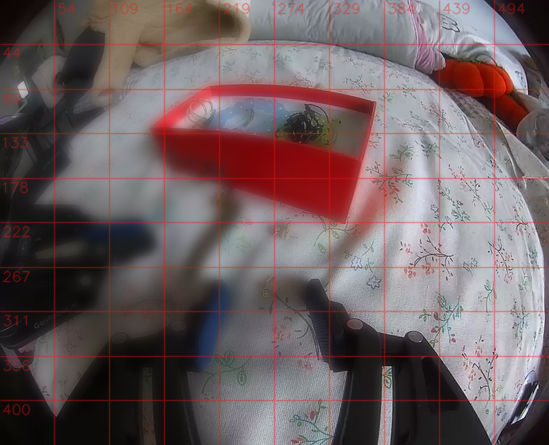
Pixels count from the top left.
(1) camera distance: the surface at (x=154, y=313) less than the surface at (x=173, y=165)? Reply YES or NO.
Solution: YES
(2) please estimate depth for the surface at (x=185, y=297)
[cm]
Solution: ~12.5 cm
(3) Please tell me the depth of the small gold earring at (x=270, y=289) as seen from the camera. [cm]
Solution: ~12.1 cm
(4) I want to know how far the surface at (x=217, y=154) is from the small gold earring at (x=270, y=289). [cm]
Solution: ~10.2 cm
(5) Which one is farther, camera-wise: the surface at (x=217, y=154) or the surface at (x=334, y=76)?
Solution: The surface at (x=334, y=76)
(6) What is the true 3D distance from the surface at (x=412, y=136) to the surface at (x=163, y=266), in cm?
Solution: ~30.0 cm
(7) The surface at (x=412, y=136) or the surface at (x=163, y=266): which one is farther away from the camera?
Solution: The surface at (x=412, y=136)
